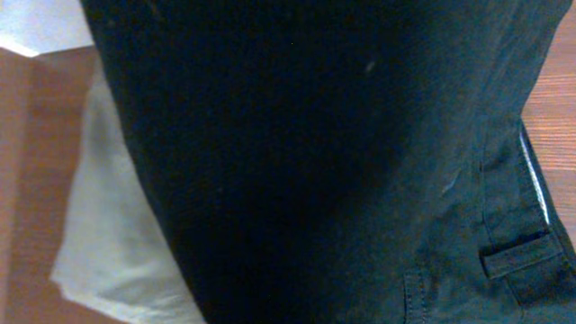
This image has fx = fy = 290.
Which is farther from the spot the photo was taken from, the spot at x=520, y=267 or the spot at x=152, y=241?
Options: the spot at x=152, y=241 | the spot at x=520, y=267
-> the spot at x=152, y=241
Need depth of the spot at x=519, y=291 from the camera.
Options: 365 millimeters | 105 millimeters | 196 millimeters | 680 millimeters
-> 196 millimeters
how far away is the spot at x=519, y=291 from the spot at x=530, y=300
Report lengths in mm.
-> 8 millimeters
